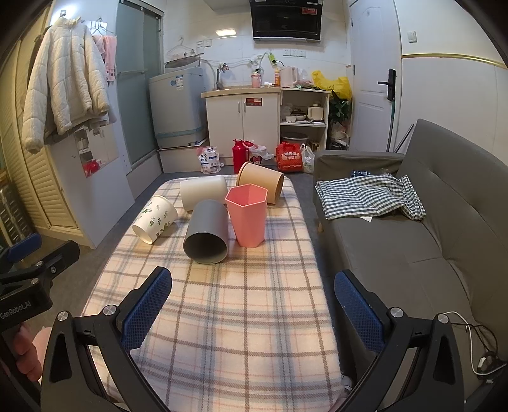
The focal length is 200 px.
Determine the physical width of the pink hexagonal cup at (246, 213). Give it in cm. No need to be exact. Roughly 6 centimeters.
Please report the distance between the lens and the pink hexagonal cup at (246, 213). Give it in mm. The pink hexagonal cup at (246, 213) sits about 291 millimeters away.
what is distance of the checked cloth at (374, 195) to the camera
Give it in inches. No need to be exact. Somewhere near 30 inches.
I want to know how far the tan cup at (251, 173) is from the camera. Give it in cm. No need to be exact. Somewhere near 42 centimeters.
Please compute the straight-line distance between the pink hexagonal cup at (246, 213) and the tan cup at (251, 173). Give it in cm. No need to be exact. My estimate is 16 centimeters.
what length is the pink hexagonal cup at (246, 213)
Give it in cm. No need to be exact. Somewhere around 11 centimeters.
